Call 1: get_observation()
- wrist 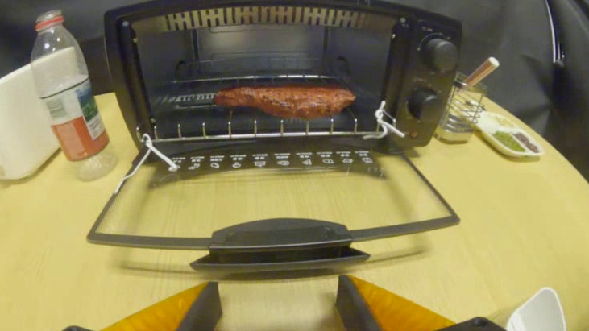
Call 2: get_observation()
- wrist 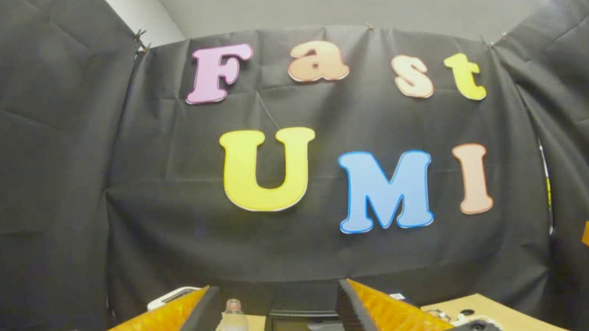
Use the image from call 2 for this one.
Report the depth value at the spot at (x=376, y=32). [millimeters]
Approx. 1160 millimeters
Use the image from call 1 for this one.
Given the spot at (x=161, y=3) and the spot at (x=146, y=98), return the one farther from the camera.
The spot at (x=146, y=98)
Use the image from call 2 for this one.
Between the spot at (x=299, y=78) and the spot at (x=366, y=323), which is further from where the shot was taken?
The spot at (x=299, y=78)
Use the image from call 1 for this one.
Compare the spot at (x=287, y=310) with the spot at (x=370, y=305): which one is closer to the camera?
The spot at (x=370, y=305)
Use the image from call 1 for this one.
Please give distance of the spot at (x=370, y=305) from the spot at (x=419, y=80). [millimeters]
Approx. 247 millimeters
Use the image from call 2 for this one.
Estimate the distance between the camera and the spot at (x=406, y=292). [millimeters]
Approx. 822 millimeters
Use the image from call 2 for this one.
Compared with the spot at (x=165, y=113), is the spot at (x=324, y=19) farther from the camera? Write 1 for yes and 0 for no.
1
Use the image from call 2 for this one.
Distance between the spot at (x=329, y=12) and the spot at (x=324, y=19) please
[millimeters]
Approx. 90 millimeters
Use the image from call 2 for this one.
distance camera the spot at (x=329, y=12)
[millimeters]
Approx. 1920 millimeters
